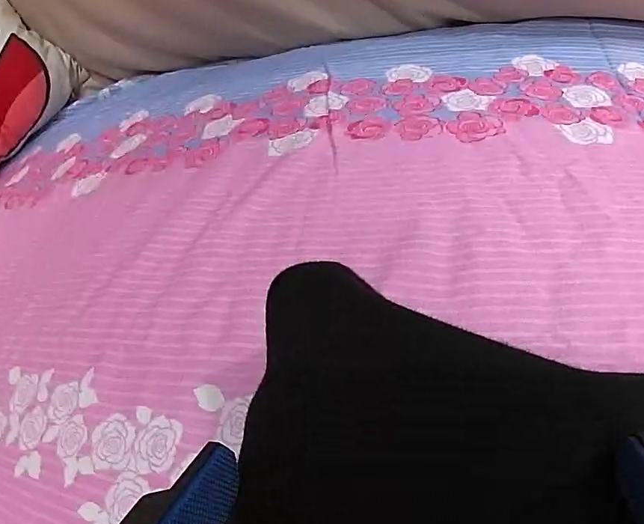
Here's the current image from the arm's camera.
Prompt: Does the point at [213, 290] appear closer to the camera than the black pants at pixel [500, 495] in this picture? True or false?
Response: false

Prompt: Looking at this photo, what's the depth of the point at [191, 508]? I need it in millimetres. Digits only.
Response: 92

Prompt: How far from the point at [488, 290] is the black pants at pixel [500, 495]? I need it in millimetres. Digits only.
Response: 88

